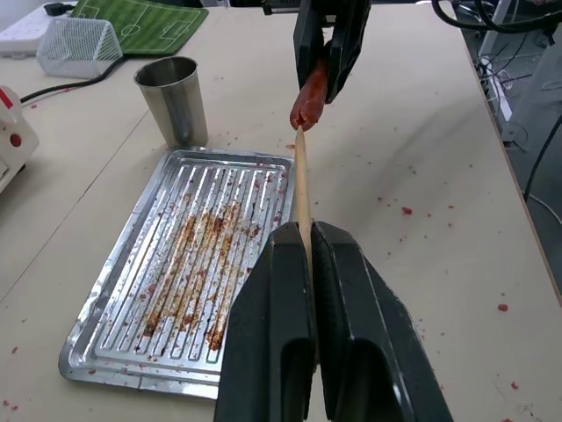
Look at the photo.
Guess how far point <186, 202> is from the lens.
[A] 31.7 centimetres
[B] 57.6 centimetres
A
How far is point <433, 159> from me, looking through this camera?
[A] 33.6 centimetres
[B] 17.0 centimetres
A
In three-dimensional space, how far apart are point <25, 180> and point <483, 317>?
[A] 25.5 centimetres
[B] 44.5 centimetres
B
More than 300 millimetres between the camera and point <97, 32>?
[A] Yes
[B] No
A
